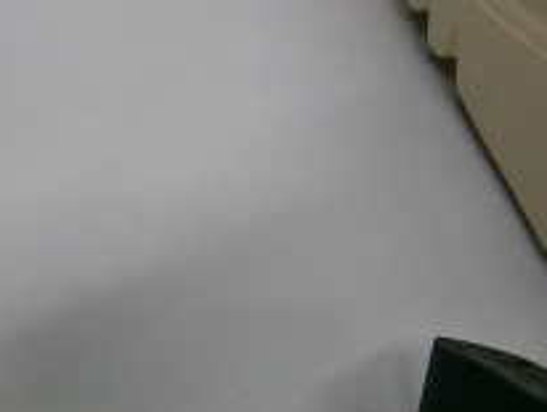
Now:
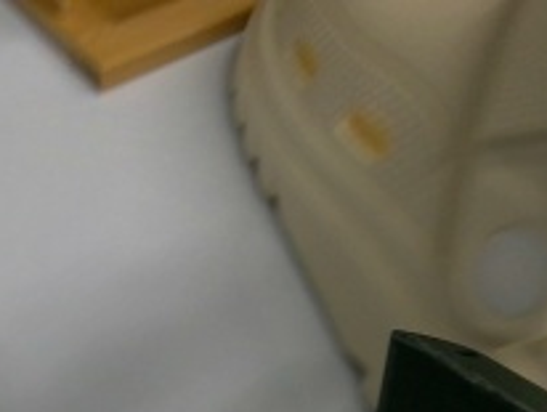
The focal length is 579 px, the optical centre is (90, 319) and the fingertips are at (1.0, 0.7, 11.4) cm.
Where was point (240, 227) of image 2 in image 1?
[400, 94]
